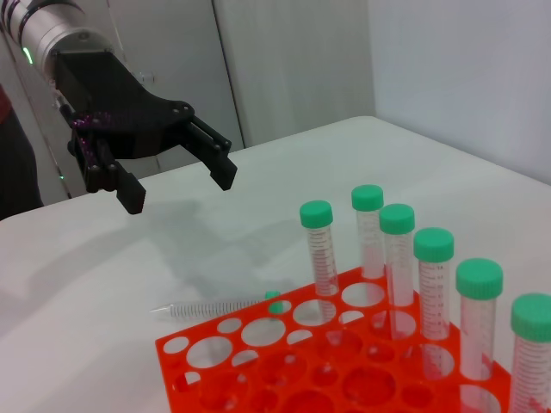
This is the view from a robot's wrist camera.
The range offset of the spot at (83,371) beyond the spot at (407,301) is sixty-six millimetres.
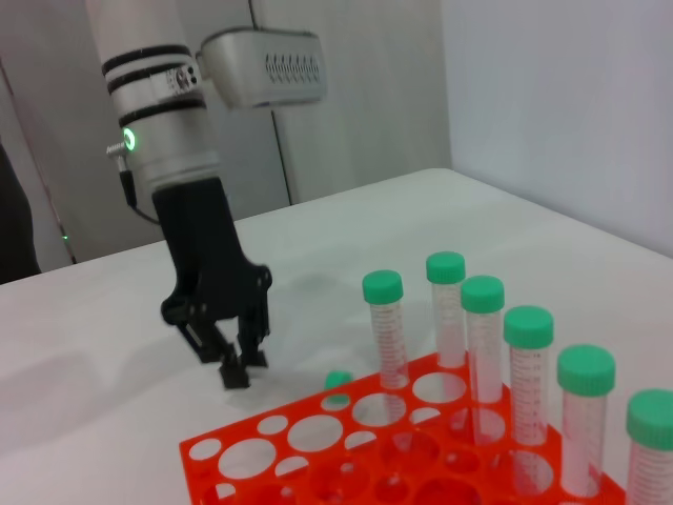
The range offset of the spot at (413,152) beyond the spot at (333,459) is one thousand seventeen millimetres.
